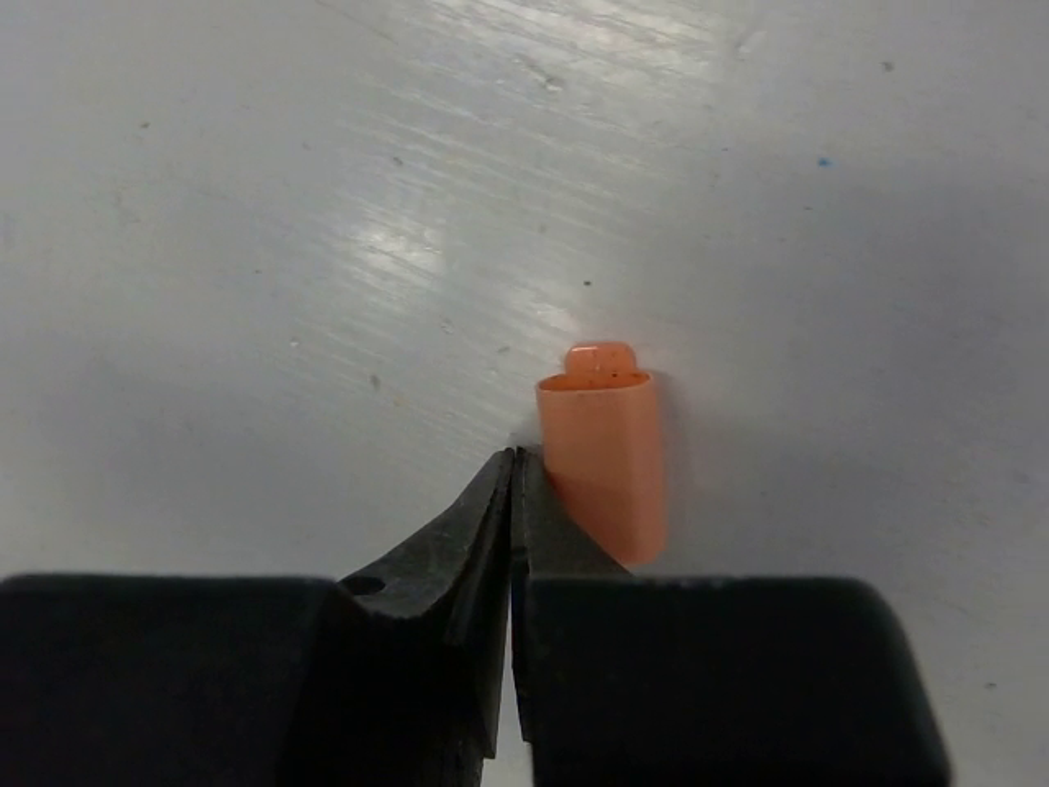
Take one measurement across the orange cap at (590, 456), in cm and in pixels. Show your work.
Actual size ≈ 2.5 cm
Opposite edges: (545, 461), (664, 448)
Size in the image = √((664 − 545)² + (461 − 448)²) = 120 px
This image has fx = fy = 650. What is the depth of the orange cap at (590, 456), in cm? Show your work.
Depth = focal length × actual size ÷ size in the image = 650 × 2.5 ÷ 120 = 13.5 cm
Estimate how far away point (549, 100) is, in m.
0.124
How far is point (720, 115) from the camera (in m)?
0.117
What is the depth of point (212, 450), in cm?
17.5
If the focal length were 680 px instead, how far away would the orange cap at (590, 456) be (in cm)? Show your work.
Depth = focal length × actual size ÷ size in the image = 680 × 2.5 ÷ 120 = 14.2 cm
